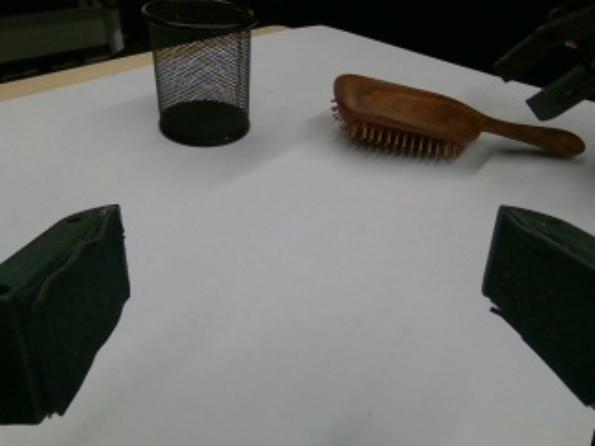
Distance of pixel (387,365) from the lens (inches)?
8.0 in.
Distance of pixel (67,370) from the lens (inches)?
2.7 in.
Distance of pixel (235,38) from the lens (inches)?
11.8 in.
Distance of pixel (259,121) from the lens (inches)?
15.4 in.
Distance of pixel (445,151) from the lens (inches)?
14.2 in.
Distance of pixel (317,62) from the lens (inches)?
21.4 in.
